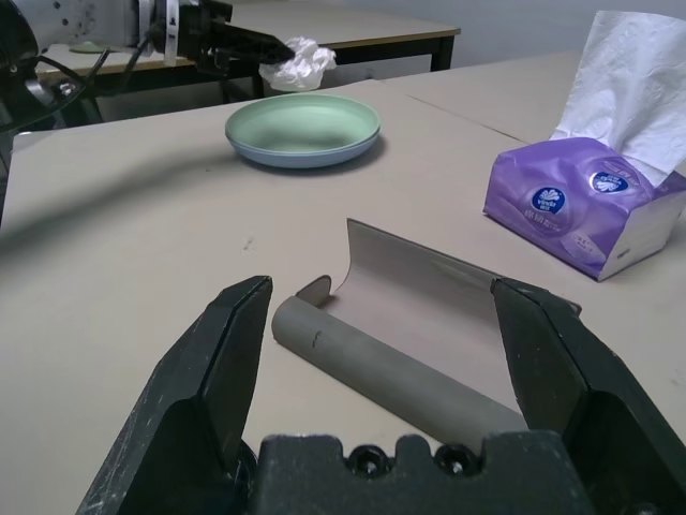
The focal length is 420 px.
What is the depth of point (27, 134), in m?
0.57
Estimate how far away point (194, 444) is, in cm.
8.0
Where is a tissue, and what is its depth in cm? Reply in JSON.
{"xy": [301, 74], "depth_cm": 44.4}
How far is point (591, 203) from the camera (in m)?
0.30
